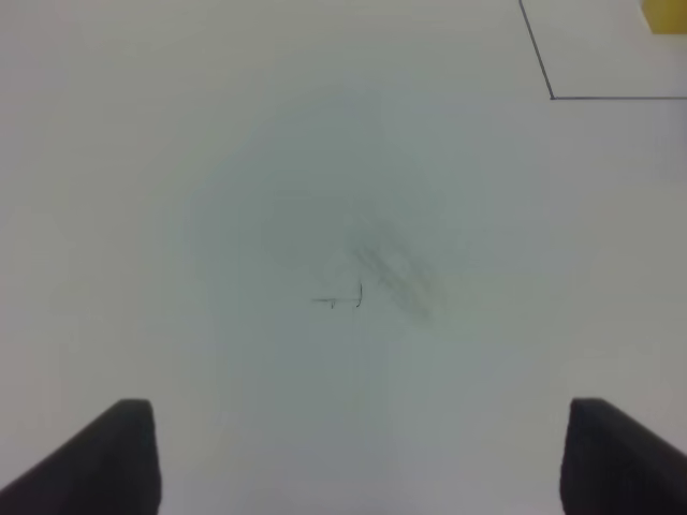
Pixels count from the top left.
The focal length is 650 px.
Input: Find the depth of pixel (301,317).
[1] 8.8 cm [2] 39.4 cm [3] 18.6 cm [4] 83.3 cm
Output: 2
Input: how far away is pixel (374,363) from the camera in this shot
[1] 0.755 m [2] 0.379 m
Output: 2
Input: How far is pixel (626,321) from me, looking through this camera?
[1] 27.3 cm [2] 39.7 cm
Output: 2
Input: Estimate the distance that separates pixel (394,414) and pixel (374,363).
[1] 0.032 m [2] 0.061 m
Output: 1
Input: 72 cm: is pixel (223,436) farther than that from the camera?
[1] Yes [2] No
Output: 2
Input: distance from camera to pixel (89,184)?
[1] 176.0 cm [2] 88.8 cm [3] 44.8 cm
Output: 3
